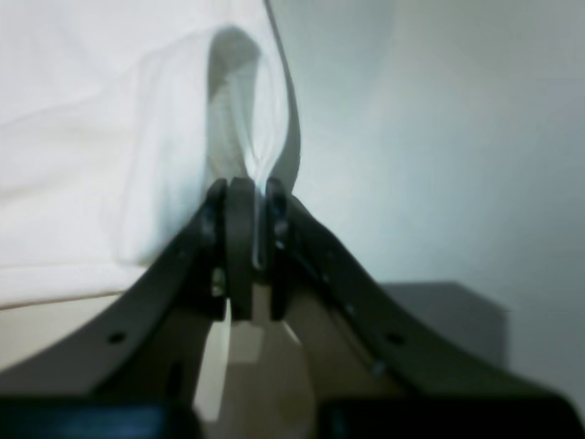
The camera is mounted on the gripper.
**Question:** Find the distance between the shirt at (36, 152) and the camera. (in cm) No need to be exact. Leave out the unit.
**Answer:** 15

**Question:** For this image, determine the depth of the surface at (526, 121). (in cm) No need to be exact. Leave out the unit.
**Answer:** 13

**Question:** What is the depth value of the surface at (0, 147)? (in cm) No need to be exact. Leave out the unit.
**Answer:** 15

**Question:** Along the camera's optical axis, how much farther is the surface at (58, 317) than the surface at (131, 321)? (in cm) No need to be exact. Leave out the unit.
**Answer:** 9

**Question:** Depth reading at the surface at (575, 172)? (in cm) No need to be exact. Leave out the unit.
**Answer:** 13

